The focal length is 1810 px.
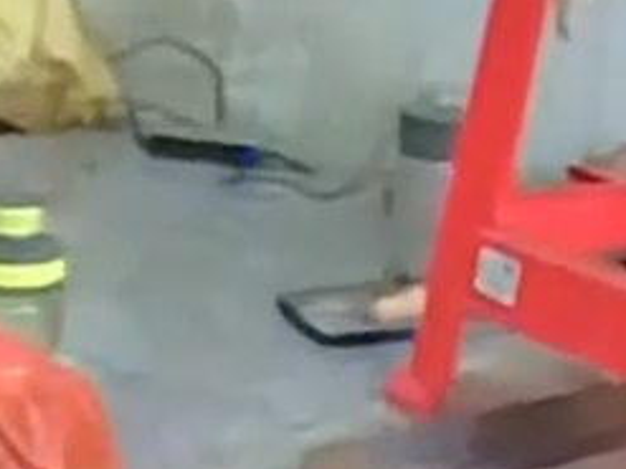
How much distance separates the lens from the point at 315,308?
1.64 meters

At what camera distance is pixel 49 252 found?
113.1 centimetres

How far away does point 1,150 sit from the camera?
219.3 cm

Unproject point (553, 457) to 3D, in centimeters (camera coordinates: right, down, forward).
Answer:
(18.7, 17.3, 140.3)

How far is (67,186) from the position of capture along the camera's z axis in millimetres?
2164

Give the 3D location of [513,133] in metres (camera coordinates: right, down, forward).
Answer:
(0.151, -0.076, 1.359)

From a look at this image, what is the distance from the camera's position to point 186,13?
2371mm

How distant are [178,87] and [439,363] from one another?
1074mm

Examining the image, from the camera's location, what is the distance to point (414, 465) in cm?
130.8

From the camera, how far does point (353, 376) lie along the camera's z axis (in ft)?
5.17

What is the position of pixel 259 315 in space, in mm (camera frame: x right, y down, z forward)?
(-51, 78, 1743)

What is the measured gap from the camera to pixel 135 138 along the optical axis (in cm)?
233.5

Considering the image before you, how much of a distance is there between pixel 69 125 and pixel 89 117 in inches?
1.18

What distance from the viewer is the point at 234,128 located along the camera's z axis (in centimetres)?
242.6
